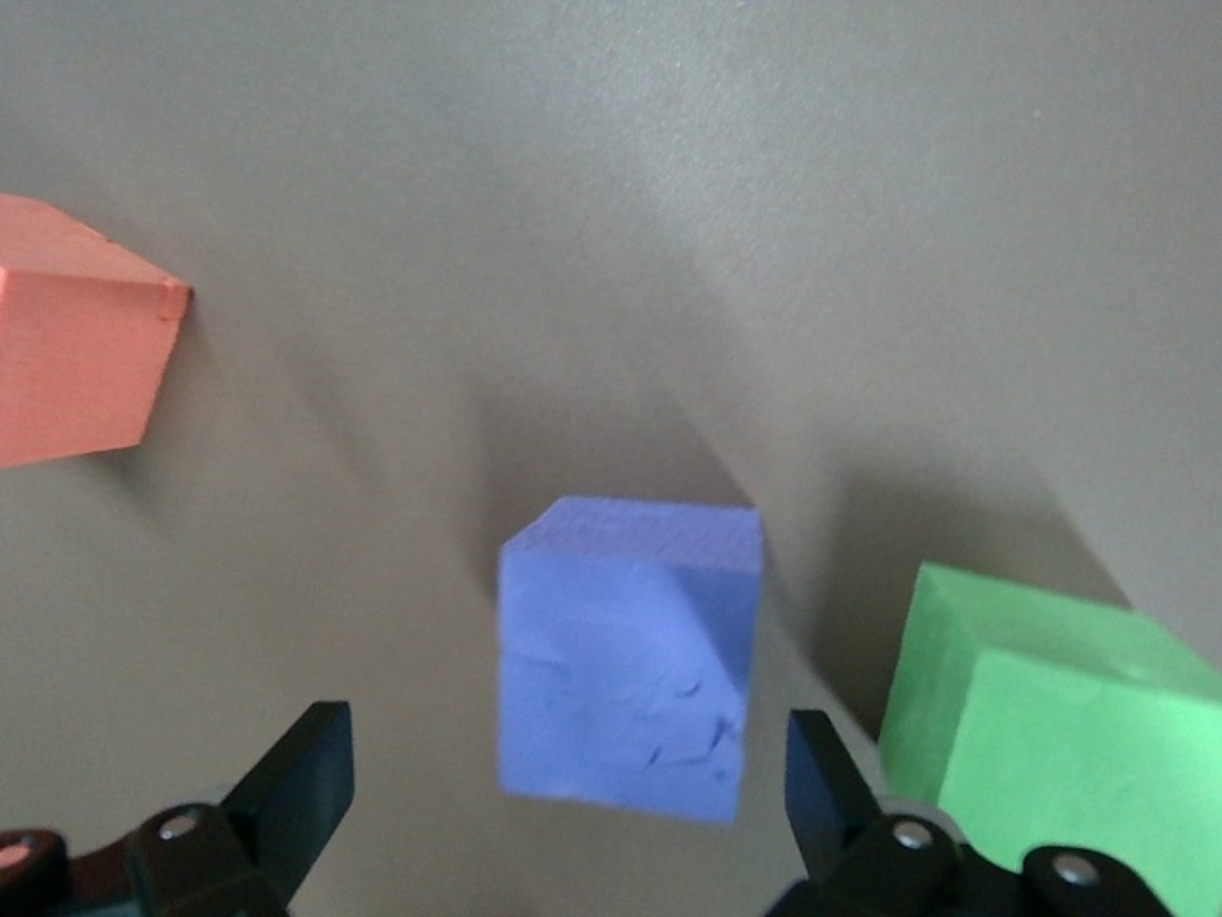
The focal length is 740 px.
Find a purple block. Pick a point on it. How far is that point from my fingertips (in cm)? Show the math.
Where the fingertips would meet: pixel (570, 746), depth: about 16.4 cm
Purple block: pixel (629, 660), depth: about 17.1 cm
Forward = object depth - fingertip depth = 17.1 - 16.4 = 0.7 cm
Right of the fingertips: about 1.3 cm
Down from the fingertips: about -1.8 cm
Total distance = sqrt(forward^2 + right^2 + down^2) = sqrt(0.7^2 + 1.3^2 + (-1.8)^2) = 2.3 cm
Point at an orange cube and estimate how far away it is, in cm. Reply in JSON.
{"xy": [77, 344], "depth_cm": 20.6}
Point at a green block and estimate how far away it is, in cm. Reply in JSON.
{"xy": [1041, 734], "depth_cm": 15.7}
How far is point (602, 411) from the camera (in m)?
0.22
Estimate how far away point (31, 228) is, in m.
0.21
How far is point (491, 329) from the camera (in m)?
0.22
